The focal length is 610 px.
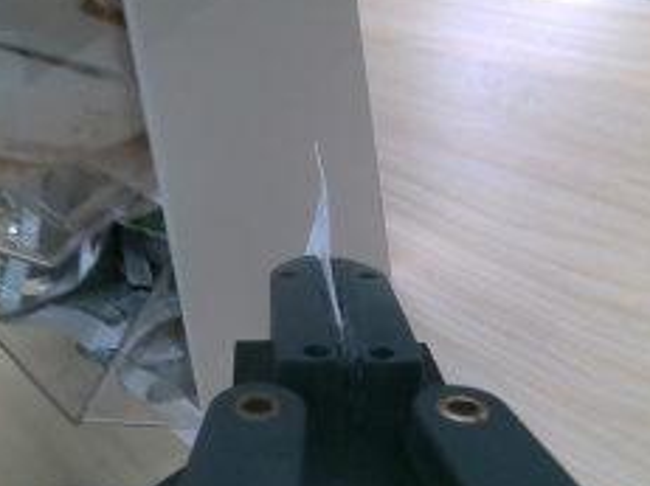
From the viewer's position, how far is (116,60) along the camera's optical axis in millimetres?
154

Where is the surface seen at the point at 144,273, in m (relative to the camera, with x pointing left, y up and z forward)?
(0.075, -0.013, 0.249)

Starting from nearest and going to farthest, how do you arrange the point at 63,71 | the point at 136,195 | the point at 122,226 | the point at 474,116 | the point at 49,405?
1. the point at 63,71
2. the point at 136,195
3. the point at 122,226
4. the point at 49,405
5. the point at 474,116

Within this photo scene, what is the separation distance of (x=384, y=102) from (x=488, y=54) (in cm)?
8.0

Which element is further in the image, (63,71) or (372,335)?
(63,71)

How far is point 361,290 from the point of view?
10.3cm

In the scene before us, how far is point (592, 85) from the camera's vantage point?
387 mm

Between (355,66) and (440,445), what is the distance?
178 millimetres

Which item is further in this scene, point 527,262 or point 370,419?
point 527,262

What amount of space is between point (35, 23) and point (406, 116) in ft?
0.946

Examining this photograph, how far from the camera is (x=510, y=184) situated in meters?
0.341

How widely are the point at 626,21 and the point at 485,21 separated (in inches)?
3.52

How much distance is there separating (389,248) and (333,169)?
0.319 feet

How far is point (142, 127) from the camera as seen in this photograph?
0.169 meters

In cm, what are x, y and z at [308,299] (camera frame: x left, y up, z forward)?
(0.3, -0.9, 9.8)

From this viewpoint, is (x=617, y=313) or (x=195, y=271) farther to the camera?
(x=617, y=313)

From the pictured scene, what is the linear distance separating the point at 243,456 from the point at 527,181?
12.09 inches

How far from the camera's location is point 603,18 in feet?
1.424

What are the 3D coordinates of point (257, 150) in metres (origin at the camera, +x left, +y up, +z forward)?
(0.022, 0.030, 0.198)

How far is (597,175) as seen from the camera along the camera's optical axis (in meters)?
0.335

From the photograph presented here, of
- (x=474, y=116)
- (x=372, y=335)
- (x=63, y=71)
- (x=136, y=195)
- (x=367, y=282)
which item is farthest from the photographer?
(x=474, y=116)

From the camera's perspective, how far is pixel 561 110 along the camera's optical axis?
1.231 ft

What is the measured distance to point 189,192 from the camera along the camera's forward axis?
7.12 inches
